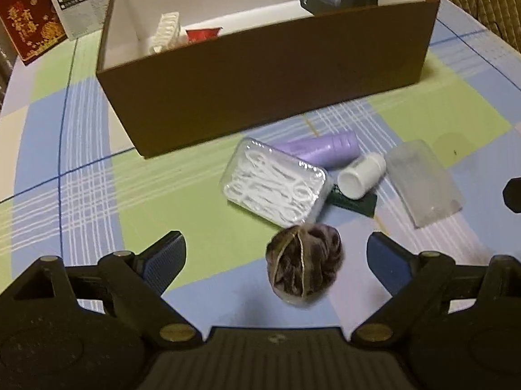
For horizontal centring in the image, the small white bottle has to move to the left.
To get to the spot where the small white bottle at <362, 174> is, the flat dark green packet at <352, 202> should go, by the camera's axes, 0 inches to the right, 1 inch up and 0 inches back.
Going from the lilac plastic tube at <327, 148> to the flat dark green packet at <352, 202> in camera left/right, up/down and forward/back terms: 1 inch to the right, 2 inches down and 1 inch back.
